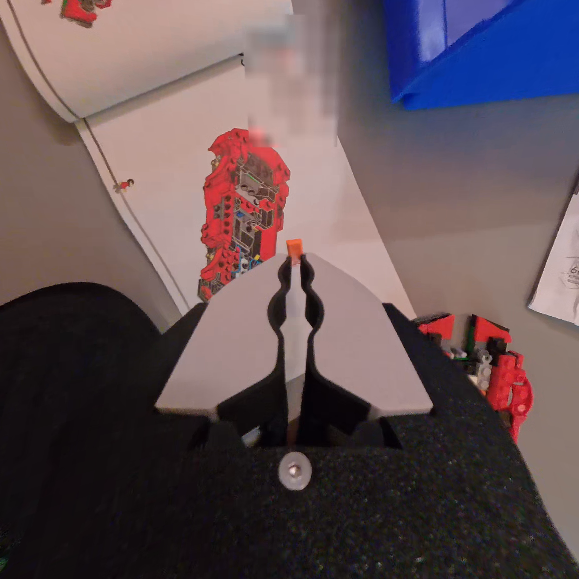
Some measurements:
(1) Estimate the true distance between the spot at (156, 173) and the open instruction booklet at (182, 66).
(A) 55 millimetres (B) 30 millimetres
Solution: A
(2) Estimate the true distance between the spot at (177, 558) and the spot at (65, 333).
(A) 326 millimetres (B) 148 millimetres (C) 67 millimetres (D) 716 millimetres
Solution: B
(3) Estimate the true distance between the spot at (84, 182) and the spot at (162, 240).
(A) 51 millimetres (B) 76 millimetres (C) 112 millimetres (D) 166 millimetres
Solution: A
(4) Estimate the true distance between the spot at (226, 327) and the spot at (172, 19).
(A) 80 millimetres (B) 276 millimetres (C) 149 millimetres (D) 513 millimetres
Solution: C
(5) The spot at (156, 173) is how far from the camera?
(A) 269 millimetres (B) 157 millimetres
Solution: B
